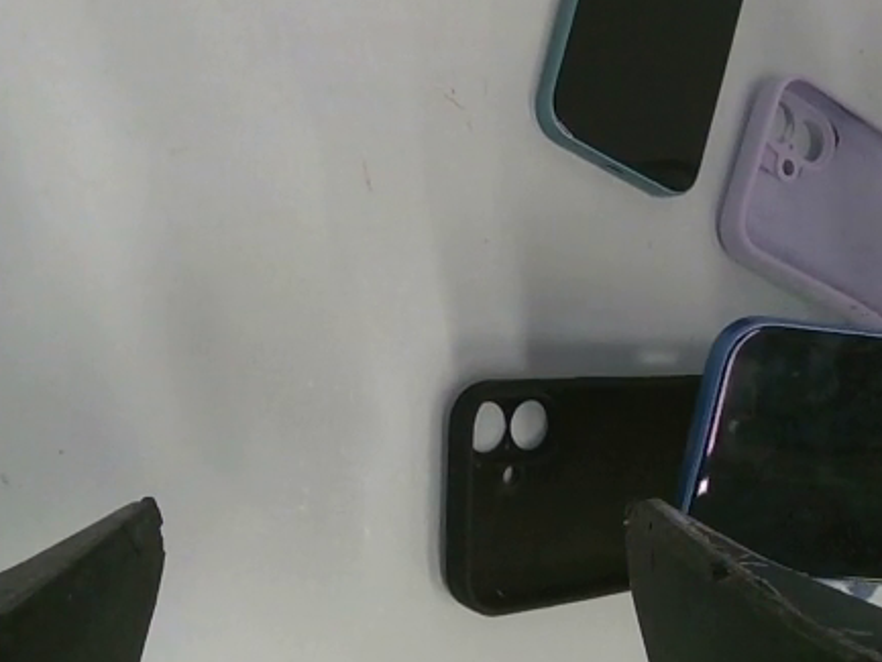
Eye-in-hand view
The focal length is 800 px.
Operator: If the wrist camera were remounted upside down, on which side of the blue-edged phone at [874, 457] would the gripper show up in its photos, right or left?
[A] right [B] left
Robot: [A]
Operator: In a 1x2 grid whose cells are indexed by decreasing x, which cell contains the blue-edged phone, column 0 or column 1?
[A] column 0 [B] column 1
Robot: [A]
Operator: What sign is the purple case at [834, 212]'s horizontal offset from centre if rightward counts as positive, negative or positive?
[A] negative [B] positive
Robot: [B]
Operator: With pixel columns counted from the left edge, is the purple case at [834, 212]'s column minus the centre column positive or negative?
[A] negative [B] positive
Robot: [B]
